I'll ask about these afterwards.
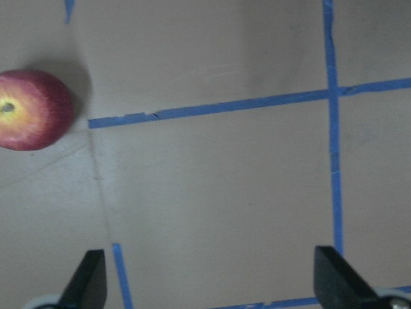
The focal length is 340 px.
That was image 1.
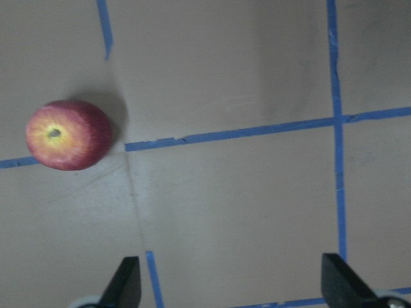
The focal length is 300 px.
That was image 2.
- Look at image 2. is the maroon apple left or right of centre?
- Left
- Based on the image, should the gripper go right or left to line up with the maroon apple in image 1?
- Left
